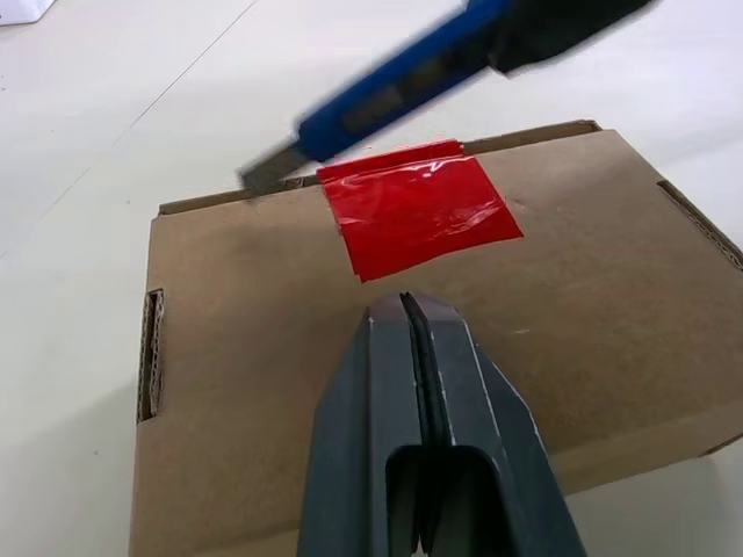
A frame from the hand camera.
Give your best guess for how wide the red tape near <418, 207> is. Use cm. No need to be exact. The red tape near <418, 207>: about 5 centimeters.
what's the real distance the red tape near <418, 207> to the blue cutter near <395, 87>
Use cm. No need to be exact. The distance is about 3 centimeters.
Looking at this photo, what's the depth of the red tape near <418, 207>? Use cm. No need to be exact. Around 14 centimeters.
